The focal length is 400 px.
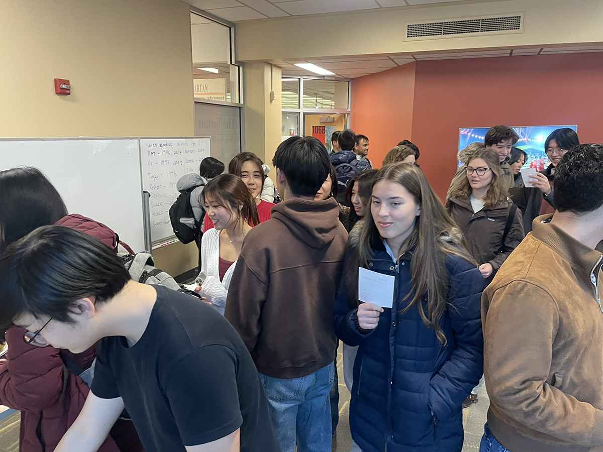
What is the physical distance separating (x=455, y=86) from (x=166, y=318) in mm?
6105

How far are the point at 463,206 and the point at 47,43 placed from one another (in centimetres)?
333

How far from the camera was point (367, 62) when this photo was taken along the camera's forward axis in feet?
20.4

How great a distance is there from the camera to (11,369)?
1.07m

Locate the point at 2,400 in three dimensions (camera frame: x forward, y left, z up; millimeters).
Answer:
(1147, 864, -504)

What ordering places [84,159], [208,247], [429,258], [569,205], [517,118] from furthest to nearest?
[517,118], [84,159], [208,247], [429,258], [569,205]

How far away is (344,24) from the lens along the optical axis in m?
5.19

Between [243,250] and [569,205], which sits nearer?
[569,205]

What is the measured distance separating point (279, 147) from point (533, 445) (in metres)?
1.21

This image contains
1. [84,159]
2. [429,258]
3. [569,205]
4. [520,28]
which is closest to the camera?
[569,205]

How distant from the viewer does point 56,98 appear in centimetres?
322

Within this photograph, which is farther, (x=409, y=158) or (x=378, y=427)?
(x=409, y=158)

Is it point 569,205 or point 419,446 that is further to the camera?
point 419,446

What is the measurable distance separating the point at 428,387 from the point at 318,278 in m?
0.52

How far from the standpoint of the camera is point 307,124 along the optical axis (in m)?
8.05

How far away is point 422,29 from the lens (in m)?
4.90

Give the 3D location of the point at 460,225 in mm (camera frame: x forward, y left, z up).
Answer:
(2418, -965, 5)

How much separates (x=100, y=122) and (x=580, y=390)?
12.8ft

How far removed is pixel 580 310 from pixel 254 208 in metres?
1.51

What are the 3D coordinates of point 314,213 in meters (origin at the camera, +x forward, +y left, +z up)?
(1.46, -0.05, 0.05)

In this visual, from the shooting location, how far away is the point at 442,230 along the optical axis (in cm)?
130

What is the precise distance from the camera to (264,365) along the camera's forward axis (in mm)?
1473

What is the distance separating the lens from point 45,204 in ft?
4.59
